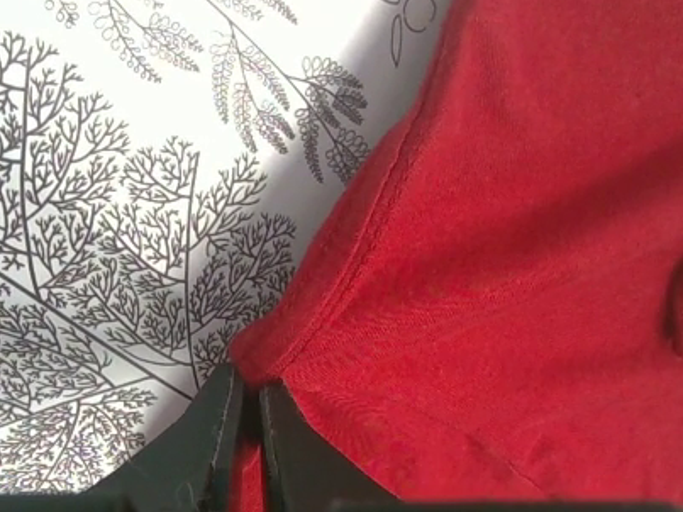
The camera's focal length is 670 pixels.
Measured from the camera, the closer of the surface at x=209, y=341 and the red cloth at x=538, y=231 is the surface at x=209, y=341.
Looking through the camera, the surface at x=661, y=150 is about 197 mm away.
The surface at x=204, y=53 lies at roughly 126 mm from the camera.
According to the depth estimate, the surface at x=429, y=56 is 152 mm from the camera.
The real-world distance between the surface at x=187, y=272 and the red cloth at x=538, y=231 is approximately 94 mm.
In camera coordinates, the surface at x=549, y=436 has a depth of 236 mm.
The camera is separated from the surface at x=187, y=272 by 144 mm.
